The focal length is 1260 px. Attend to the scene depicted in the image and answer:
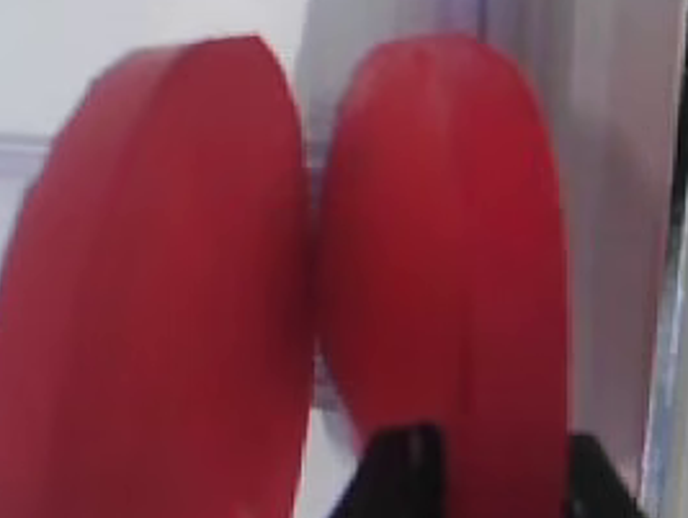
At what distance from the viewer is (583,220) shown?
0.160m

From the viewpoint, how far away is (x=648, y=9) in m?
0.147

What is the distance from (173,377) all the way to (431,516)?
25 millimetres

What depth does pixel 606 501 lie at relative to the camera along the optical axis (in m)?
0.100

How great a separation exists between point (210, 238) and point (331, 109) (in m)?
0.049

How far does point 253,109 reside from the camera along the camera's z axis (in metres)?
0.126

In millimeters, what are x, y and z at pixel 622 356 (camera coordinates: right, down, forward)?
(37, 13, 167)

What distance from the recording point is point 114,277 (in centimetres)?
9.7

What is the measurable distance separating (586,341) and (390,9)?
0.052 m

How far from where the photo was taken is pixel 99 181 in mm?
97

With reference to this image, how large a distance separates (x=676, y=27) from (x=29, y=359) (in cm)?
9.0

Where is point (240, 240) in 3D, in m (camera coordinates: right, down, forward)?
(-0.010, -0.002, 0.124)

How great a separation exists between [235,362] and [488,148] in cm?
3.9

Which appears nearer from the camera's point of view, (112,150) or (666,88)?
(112,150)

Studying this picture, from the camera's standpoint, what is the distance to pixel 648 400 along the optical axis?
0.553 ft

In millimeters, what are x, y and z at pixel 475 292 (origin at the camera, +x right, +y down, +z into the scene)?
(10, 2, 92)

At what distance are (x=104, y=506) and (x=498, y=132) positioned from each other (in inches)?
1.60

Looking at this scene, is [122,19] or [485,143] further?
[122,19]

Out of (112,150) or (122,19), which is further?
(122,19)

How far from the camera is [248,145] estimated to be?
12.5 cm

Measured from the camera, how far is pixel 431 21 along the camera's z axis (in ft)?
0.501
